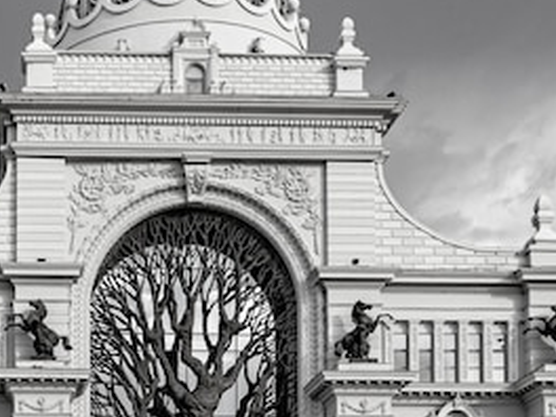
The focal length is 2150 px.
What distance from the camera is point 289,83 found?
230 ft

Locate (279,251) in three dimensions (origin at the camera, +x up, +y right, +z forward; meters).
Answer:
(-1.40, 0.03, 69.42)

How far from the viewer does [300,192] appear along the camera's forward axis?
6943 centimetres

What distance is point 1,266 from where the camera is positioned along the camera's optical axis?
68.0m

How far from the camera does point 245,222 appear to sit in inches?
2737

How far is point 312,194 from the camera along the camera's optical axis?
69.4 m

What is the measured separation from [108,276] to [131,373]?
3248 mm

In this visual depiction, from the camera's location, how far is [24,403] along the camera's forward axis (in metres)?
65.9

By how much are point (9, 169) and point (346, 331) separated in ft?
39.3

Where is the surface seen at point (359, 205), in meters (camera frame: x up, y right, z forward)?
(0.10, 2.62, 69.50)

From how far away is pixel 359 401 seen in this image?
218 feet

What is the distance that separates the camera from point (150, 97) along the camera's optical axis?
68.6 meters

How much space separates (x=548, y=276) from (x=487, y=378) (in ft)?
12.5

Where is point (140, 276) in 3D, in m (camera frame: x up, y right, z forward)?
(-2.23, -4.49, 69.72)

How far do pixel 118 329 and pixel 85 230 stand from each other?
3.43m

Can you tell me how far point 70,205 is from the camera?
68.8 m

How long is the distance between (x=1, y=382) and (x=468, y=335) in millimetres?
15146

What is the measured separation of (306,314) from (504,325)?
652cm
